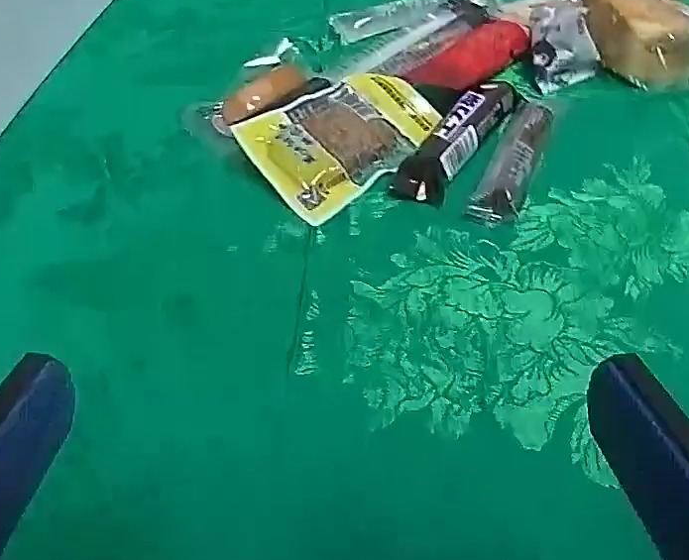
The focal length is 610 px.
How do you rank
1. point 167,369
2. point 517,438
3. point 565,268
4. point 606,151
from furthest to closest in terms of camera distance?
point 606,151 → point 565,268 → point 167,369 → point 517,438

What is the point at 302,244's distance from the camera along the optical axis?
282 millimetres

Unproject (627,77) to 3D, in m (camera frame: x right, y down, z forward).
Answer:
(0.190, -0.128, 0.361)

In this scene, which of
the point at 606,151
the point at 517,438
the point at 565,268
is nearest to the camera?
the point at 517,438

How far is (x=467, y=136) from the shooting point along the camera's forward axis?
0.308 meters

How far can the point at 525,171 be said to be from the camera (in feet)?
0.956

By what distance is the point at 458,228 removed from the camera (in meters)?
0.284

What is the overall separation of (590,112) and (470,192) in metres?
0.115

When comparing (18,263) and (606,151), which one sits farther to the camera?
(606,151)

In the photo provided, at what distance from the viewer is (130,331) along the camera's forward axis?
0.824 ft

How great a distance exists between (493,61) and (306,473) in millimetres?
271

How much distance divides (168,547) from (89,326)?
0.108 metres

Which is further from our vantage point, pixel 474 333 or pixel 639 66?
pixel 639 66

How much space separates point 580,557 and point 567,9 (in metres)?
0.314

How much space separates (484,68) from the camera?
1.152 ft

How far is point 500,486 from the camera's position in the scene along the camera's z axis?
20.0cm

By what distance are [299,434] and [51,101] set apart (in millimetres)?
307

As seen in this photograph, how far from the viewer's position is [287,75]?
357mm

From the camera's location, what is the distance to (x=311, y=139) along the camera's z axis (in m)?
0.314

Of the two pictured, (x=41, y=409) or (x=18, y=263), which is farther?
(x=18, y=263)

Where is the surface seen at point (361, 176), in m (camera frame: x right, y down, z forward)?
(0.009, -0.052, 0.308)

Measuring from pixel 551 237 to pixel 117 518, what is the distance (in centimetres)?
22.0

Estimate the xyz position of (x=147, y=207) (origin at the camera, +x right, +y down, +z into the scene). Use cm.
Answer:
(-10.2, -3.6, 30.4)
